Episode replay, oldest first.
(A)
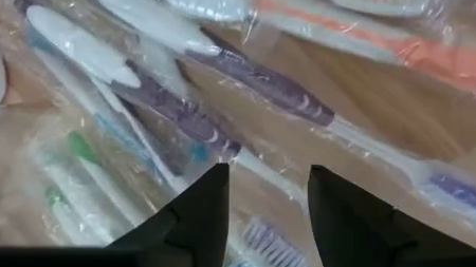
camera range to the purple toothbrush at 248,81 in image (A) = 14 cm
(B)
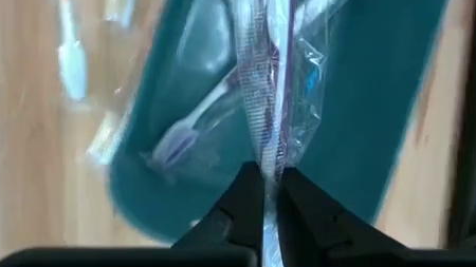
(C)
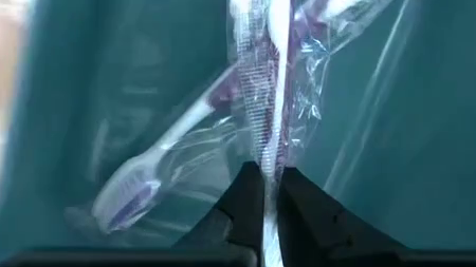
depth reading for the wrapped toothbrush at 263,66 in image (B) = 11 cm
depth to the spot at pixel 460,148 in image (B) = 31 cm
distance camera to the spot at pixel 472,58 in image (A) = 11 cm
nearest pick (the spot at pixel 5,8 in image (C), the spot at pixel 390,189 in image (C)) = the spot at pixel 5,8 in image (C)
